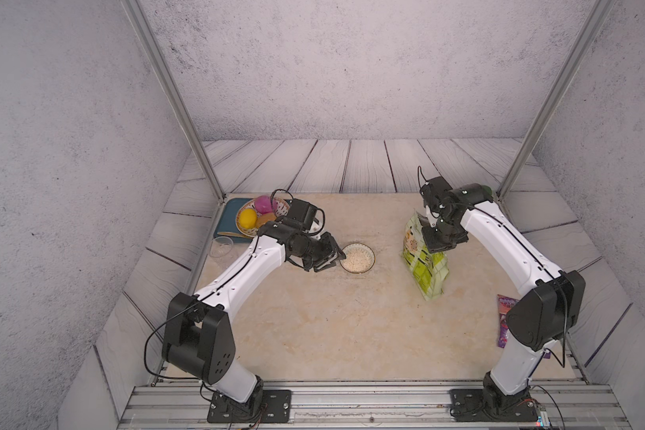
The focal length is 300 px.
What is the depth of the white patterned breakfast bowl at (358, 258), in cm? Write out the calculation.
Physical size: about 10.6 cm
Edges: (354, 273), (362, 242)
Size in the image = sqrt((362 - 354)^2 + (273 - 242)^2) = 32 px
Depth = focal length * physical size / size in the image = 300 * 10.6 / 32 = 99.4 cm
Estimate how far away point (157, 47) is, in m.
0.83
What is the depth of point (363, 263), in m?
0.98
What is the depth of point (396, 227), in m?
1.14
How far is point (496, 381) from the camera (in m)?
0.64
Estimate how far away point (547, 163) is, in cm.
100.8
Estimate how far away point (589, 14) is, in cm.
78.3
